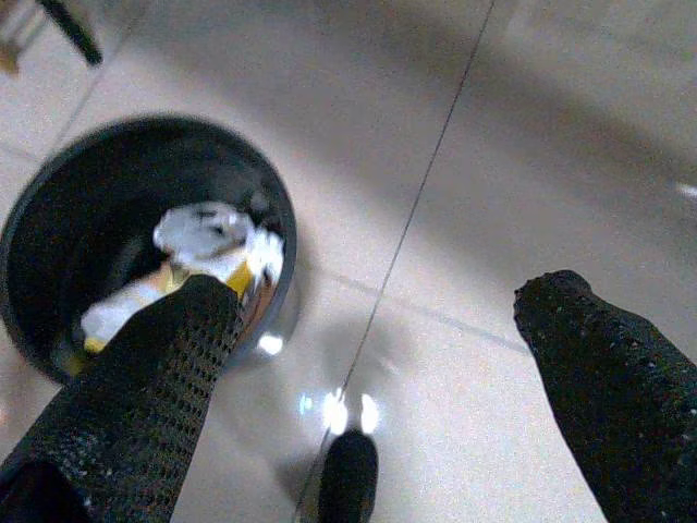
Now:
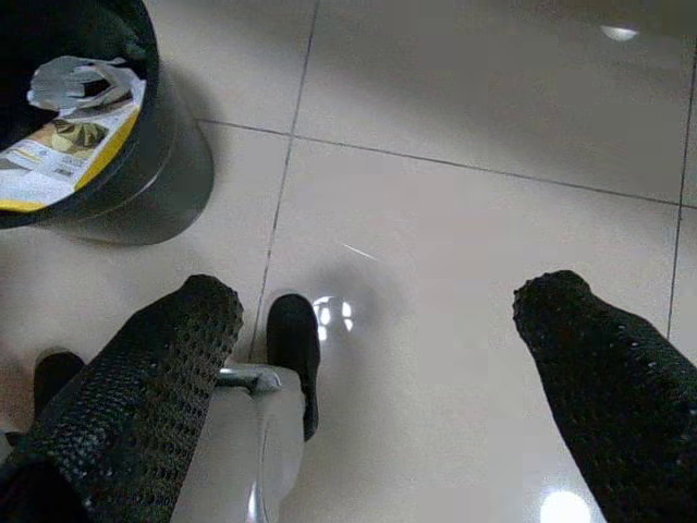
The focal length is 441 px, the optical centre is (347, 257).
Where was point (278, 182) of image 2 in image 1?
[358, 336]
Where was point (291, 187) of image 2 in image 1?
[370, 344]
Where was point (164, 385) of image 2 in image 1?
on the gripper
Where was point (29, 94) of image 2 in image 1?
[156, 234]
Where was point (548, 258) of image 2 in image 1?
hidden
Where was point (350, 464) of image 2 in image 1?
out of view
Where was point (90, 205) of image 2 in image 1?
hidden
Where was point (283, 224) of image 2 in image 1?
[356, 382]
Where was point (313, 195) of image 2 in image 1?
[391, 357]
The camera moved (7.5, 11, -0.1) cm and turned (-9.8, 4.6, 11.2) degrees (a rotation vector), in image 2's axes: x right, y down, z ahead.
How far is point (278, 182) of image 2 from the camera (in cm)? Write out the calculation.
Same point in image 1: (358, 336)
Lens distortion: small
Without the rotation = (358, 336) rotated by (9.8, -4.6, -11.2) degrees = (330, 260)
Parallax in y = 260 - 182 = 78 px
Pixels from centre = 260 - 257 = 3 px
Depth = (focal length · move down - pixels from centre · move ahead) / parallax = (441 · 11 - 3 · (-0.1)) / 78 = (4851 - (-0.3)) / 78 = 4851.3 / 78 = 62.2 cm
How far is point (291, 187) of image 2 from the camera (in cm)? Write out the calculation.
Same point in image 1: (370, 344)
Lens distortion: small
Without the rotation = (370, 344) rotated by (9.8, -4.6, -11.2) degrees = (343, 265)
Parallax in y = 265 - 187 = 78 px
Pixels from centre = 265 - 257 = 8 px
Depth = (focal length · move down - pixels from centre · move ahead) / parallax = (441 · 11 - 8 · (-0.1)) / 78 = (4851 - (-0.8)) / 78 = 4851.8 / 78 = 62.2 cm
